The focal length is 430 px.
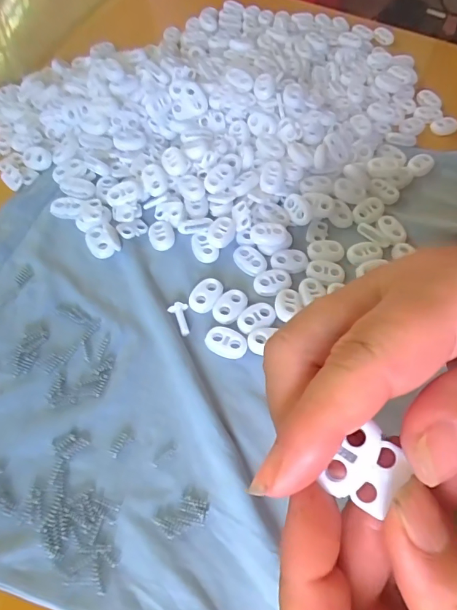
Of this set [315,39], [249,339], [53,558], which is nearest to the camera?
[53,558]

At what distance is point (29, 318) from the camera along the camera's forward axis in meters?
0.231

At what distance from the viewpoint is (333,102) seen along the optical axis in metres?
0.332

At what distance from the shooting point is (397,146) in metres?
0.315

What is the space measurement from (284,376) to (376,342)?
1.10 inches

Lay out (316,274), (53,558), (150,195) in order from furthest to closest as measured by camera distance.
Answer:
(150,195)
(316,274)
(53,558)

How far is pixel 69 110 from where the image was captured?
0.297m

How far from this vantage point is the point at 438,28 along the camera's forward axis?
23.20 inches

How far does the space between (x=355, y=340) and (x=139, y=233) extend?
0.183 meters

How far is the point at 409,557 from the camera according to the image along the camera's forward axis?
0.100 m

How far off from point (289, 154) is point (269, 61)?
0.106m

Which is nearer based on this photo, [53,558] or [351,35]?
[53,558]

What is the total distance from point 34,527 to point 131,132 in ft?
0.790

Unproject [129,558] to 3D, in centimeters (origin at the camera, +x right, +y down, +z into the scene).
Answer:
(-4.1, 10.4, 17.6)

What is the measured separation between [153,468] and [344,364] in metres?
0.121

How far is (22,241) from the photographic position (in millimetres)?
259

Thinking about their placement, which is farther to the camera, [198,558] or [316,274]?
[316,274]

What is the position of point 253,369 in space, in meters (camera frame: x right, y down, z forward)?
(0.013, 0.033, 0.223)

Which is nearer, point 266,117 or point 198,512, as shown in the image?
point 198,512

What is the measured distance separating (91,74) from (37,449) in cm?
26.1

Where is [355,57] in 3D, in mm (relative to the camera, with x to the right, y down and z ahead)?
(110, -215, 373)

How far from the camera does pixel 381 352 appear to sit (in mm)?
108

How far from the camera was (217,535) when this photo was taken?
18.3cm
